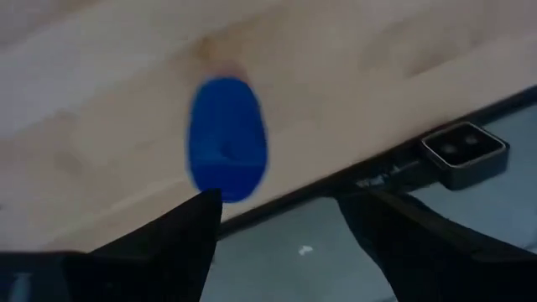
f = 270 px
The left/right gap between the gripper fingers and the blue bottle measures 0.03 m left.
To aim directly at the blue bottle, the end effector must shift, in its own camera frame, up.
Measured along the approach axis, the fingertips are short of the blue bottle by 0.03 m.
